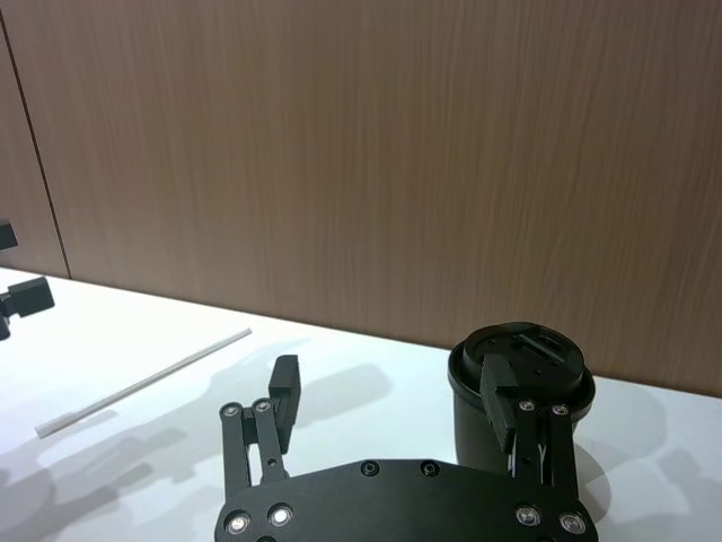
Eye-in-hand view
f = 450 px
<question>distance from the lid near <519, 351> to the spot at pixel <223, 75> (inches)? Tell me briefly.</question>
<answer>Looks like 15.0 inches.</answer>
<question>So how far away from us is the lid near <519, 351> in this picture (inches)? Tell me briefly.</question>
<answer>It's roughly 11.0 inches from the lens.</answer>
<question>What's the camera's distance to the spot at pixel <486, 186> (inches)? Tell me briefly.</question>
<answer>The depth is 15.9 inches.</answer>
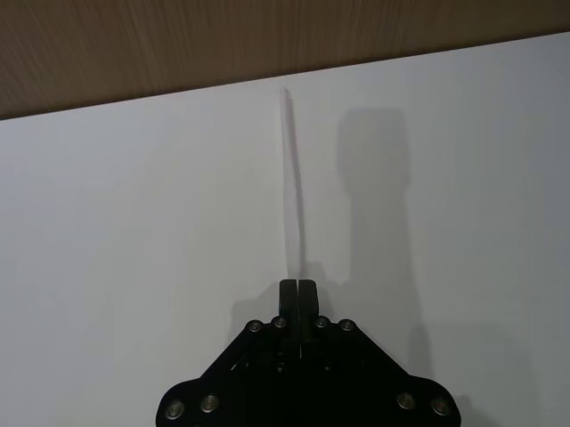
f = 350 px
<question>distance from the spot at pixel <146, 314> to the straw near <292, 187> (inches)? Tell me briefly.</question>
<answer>Looks like 4.6 inches.</answer>
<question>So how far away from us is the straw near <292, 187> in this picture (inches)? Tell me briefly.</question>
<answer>It's roughly 9.2 inches from the lens.</answer>
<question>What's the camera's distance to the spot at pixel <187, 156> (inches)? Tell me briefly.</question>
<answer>The depth is 9.9 inches.</answer>
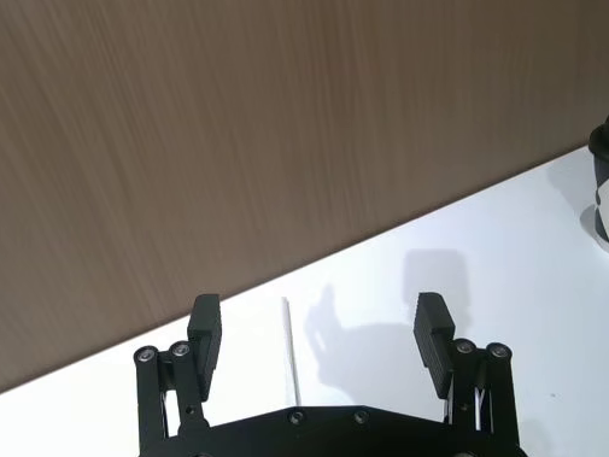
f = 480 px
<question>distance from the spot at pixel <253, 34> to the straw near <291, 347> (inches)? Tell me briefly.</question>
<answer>Looks like 9.5 inches.</answer>
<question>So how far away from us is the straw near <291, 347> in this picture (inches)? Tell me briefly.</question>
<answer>It's roughly 14.7 inches from the lens.</answer>
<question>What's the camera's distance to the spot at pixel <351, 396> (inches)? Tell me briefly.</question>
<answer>The depth is 12.8 inches.</answer>
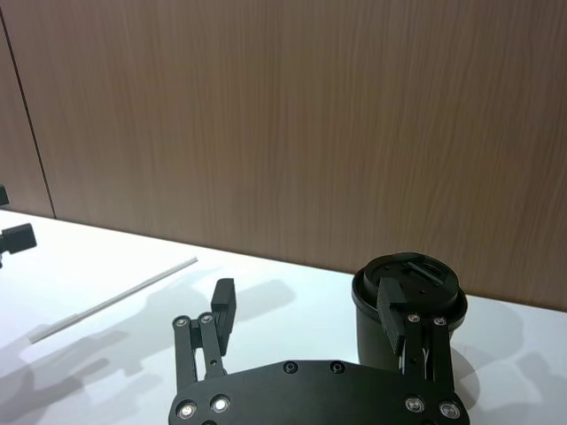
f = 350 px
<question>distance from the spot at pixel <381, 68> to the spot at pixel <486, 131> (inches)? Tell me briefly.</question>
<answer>Looks like 5.1 inches.</answer>
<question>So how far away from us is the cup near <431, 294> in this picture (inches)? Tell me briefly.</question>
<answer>It's roughly 10.2 inches from the lens.</answer>
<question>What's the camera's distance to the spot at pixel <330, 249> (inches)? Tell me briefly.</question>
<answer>The depth is 18.8 inches.</answer>
